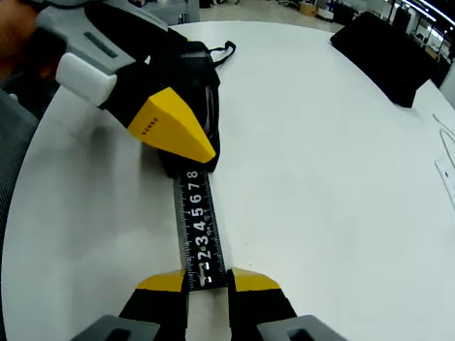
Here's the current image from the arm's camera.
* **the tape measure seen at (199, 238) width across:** 1 inch
